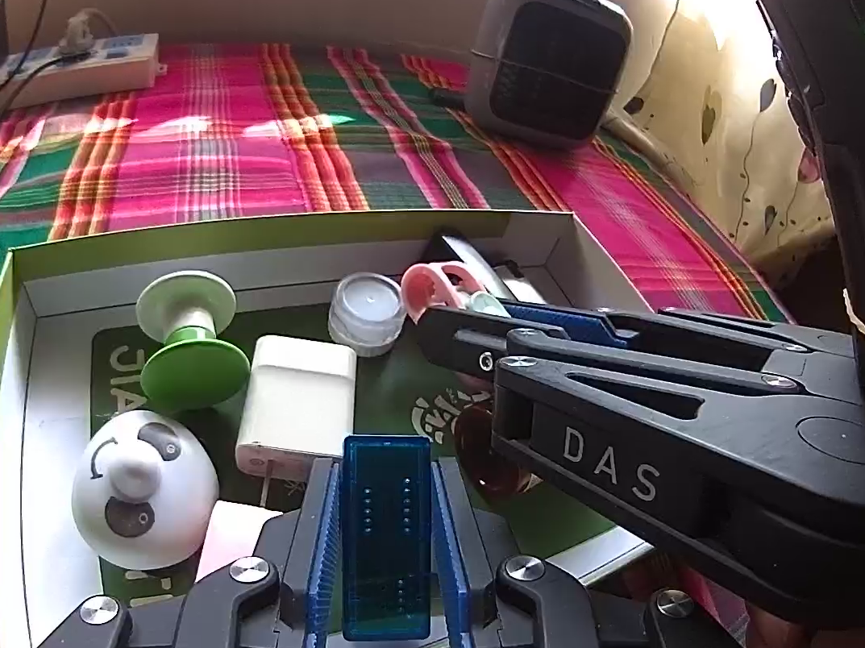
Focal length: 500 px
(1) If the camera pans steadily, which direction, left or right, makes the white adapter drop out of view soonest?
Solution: Right
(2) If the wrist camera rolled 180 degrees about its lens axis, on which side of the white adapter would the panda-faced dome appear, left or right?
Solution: Right
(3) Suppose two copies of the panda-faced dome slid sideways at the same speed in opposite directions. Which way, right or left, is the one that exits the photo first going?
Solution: Left
